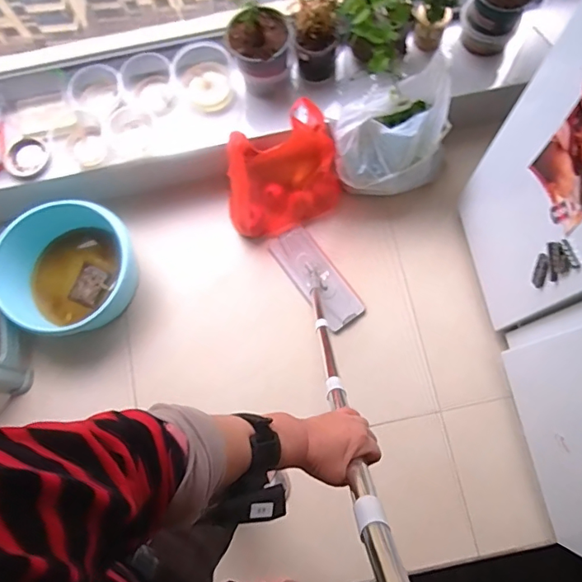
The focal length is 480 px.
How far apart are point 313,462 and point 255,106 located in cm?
120.5

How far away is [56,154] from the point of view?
1409 mm

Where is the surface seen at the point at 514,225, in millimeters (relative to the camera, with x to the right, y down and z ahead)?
(564, -165, 1188)

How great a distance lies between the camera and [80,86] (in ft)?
4.68

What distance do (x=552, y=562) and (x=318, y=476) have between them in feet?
3.37

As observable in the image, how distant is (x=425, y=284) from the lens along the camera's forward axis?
4.559 ft

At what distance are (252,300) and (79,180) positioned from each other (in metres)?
0.64

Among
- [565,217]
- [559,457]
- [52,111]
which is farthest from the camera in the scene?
[52,111]

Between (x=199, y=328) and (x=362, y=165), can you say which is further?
(x=199, y=328)

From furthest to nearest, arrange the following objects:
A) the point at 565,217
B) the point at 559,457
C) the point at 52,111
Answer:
1. the point at 52,111
2. the point at 559,457
3. the point at 565,217

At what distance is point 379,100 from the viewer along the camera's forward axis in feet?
4.07

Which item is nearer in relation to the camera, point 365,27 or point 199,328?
point 365,27

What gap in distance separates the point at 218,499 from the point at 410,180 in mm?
1125

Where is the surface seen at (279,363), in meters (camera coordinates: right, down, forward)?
(-0.034, 0.210, 1.393)

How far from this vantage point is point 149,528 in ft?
1.14

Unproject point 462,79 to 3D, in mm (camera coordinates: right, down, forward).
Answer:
(549, -678, 1520)

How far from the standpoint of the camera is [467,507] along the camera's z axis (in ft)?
3.94

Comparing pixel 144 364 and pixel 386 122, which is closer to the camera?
pixel 386 122

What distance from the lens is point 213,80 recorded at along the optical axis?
1.45 meters

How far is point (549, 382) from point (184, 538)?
97.9 centimetres

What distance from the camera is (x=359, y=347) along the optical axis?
135.9 cm

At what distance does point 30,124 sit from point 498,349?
150.3 cm

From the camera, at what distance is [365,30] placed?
1.21 metres
